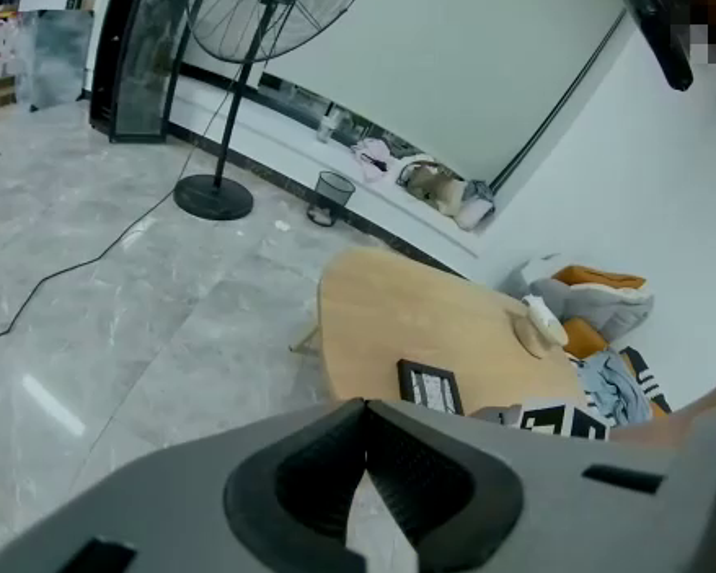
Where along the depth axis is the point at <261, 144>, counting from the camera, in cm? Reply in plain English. The camera sees the point at <261, 144> at a depth of 132.3 centimetres.
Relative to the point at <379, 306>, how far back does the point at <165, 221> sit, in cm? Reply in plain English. Depth-wise, the point at <165, 221> exceeds the point at <379, 306> by 42.0 centimetres.
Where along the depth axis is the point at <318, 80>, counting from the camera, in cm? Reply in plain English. The distance from the camera to the point at <318, 80> is 121.8 centimetres.
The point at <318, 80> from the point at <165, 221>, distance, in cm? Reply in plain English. The actual distance between the point at <318, 80> and the point at <165, 221> is close to 118.7 centimetres.
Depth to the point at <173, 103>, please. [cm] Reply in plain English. Along the camera's viewing axis, the point at <173, 103> is 117.8 centimetres out.
